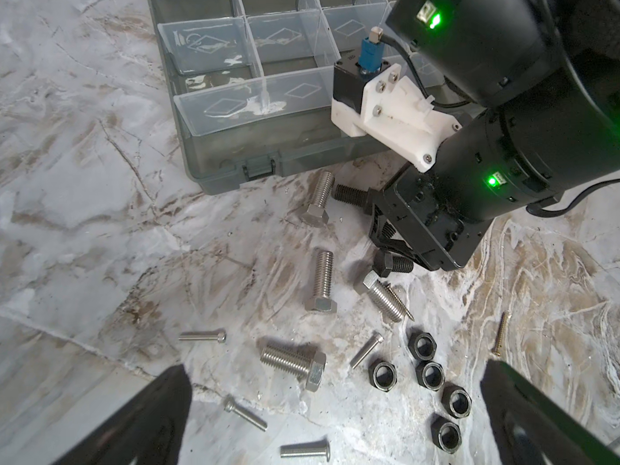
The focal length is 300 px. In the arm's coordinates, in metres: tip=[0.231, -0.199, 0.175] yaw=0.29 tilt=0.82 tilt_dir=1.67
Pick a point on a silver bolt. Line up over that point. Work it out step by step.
Silver bolt: pixel (245, 414)
Where the gripper would land: (297, 351)
Gap right in the image ≈ -0.039 m
Gap up in the image ≈ -0.042 m
Image right, in the arm's axes = (cos(yaw), sin(yaw)) = (cos(0.29), sin(0.29)) = (0.958, 0.286)
Image up, in the arm's axes = (-sin(yaw), cos(yaw)) = (-0.286, 0.958)
Move = gap right × image right + gap up × image up = -0.039 × (0.958, 0.286) + (-0.042) × (-0.286, 0.958) = (-0.025, -0.051) m
Goal = tip + move = (0.231, -0.199) + (-0.025, -0.051) = (0.206, -0.250) m
Distance to move = √((-0.025)² + (-0.051)²) = 0.057 m
Lined up before moving (within 0.02 m)? 0.057 ≥ 0.02, so no
